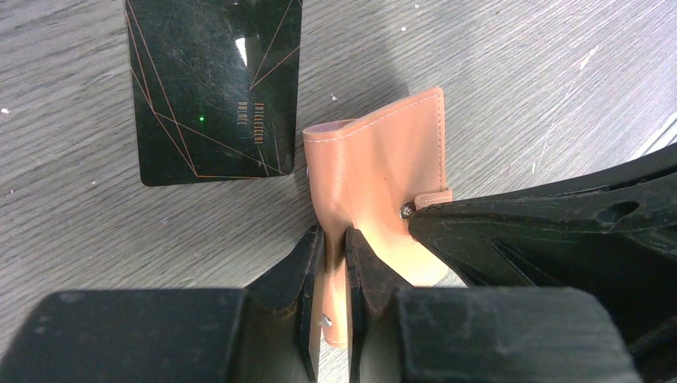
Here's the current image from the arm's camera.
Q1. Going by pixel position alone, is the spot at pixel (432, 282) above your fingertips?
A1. No.

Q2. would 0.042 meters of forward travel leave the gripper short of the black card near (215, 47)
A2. No

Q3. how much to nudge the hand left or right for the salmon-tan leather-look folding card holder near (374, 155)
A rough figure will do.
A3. Estimate: 2 centimeters to the right.

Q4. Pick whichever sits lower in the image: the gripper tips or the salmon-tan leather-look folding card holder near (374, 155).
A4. The gripper tips are lower in the image.

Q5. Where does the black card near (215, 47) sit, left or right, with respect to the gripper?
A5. Confirmed: left.

